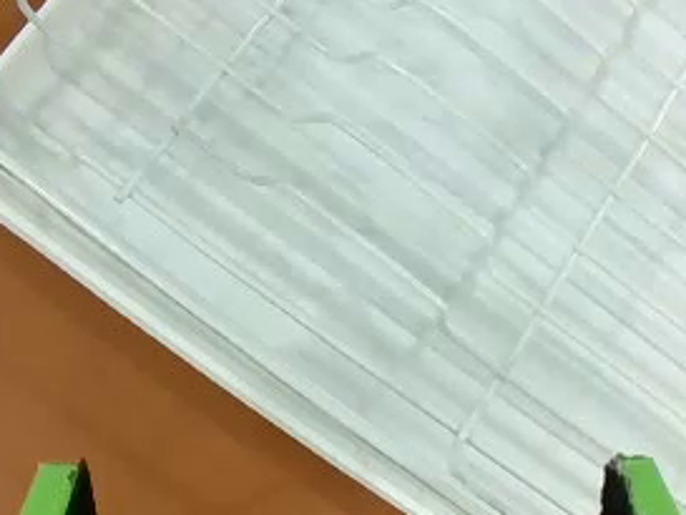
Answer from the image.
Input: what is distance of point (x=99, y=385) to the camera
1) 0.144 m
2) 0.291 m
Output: 2) 0.291 m
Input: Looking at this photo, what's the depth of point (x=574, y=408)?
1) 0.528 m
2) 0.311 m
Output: 2) 0.311 m
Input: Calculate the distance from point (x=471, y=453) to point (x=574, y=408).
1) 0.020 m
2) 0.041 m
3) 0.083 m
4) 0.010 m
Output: 2) 0.041 m
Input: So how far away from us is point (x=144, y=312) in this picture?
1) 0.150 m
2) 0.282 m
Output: 2) 0.282 m
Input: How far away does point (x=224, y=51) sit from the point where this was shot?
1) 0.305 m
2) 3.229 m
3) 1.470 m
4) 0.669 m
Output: 1) 0.305 m
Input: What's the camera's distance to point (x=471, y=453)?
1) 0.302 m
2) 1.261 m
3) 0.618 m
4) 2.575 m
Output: 1) 0.302 m
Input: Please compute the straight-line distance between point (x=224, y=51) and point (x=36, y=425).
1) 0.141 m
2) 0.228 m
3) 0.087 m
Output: 1) 0.141 m
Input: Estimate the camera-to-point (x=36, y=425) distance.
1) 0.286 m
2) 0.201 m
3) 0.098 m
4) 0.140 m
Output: 1) 0.286 m
